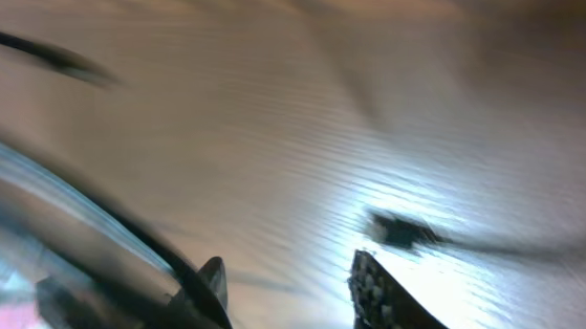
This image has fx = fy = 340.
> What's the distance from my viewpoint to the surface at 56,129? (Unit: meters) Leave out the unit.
0.406
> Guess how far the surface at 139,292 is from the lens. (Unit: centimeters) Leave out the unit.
36.9
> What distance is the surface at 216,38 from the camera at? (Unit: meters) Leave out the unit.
0.241
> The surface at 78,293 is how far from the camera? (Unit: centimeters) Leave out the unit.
46.1
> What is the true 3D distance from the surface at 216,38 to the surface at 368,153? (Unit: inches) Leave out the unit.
5.4
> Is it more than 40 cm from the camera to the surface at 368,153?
No.
